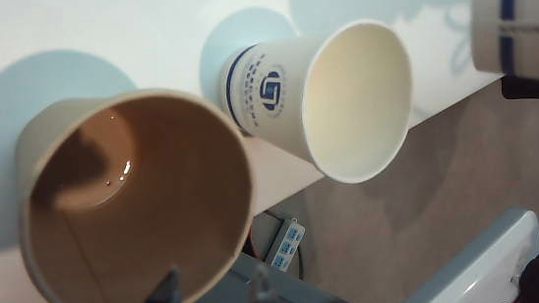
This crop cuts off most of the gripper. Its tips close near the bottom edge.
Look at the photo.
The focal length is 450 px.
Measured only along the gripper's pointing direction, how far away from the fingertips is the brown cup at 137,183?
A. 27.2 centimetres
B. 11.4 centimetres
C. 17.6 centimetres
B
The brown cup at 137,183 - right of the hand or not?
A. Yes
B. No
B
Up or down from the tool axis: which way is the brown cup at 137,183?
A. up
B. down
B
